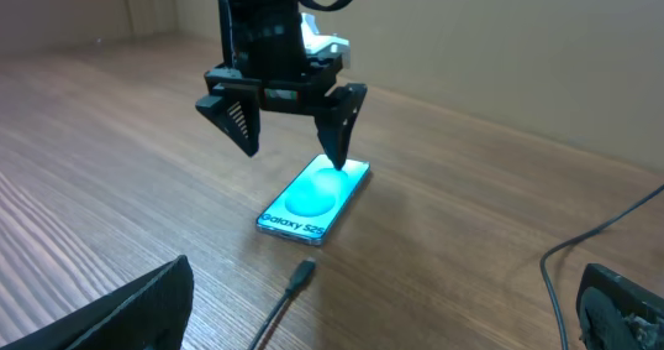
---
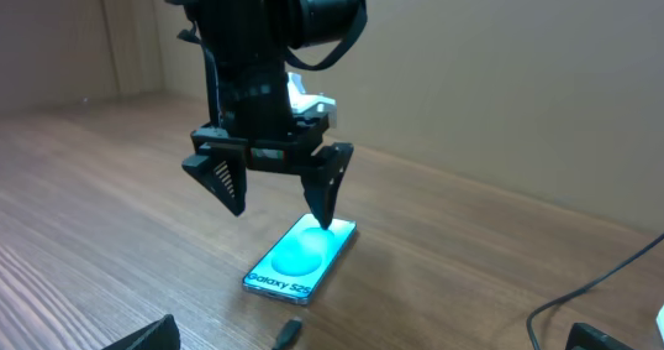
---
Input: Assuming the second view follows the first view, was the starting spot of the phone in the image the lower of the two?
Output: No
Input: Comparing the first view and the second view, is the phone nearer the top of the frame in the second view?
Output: No
